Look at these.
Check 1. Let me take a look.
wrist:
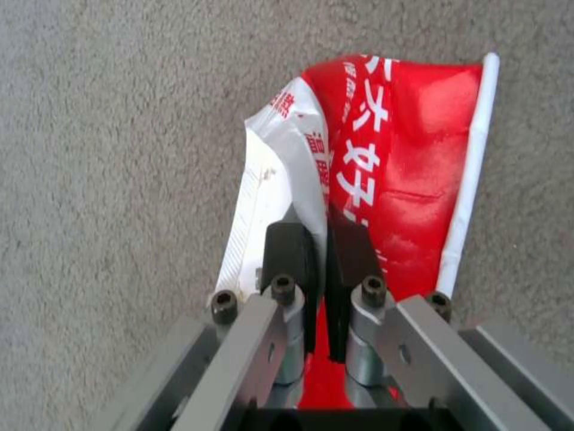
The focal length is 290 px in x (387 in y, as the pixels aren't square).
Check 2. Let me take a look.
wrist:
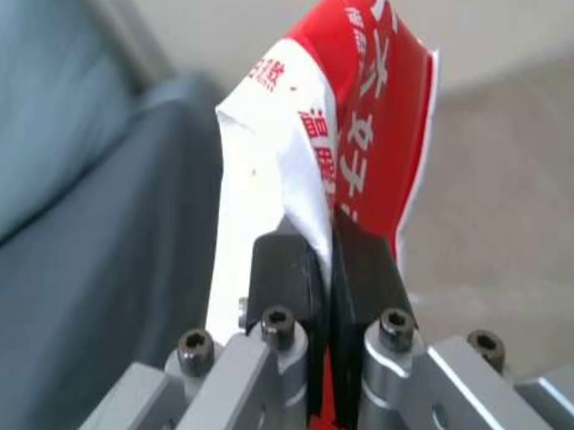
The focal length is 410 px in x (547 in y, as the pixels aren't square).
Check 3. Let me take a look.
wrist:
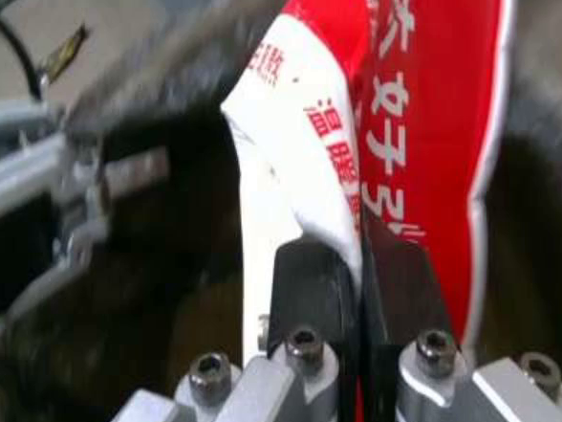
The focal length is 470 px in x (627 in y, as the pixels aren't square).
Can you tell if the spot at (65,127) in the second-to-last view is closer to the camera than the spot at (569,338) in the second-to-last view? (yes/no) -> No.
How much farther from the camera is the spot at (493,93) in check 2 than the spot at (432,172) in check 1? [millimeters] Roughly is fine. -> 751 millimetres.
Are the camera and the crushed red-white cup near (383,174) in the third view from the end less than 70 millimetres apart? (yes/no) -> No.
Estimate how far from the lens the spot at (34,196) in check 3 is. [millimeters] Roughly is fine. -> 282 millimetres.
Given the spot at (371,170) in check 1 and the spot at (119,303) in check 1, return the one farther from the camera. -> The spot at (119,303) in check 1.
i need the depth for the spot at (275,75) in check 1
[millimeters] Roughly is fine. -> 152 millimetres.
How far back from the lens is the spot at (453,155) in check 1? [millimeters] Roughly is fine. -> 121 millimetres.
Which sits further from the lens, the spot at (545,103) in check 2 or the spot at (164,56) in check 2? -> The spot at (164,56) in check 2.
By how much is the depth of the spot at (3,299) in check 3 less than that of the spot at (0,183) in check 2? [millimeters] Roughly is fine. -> 771 millimetres.
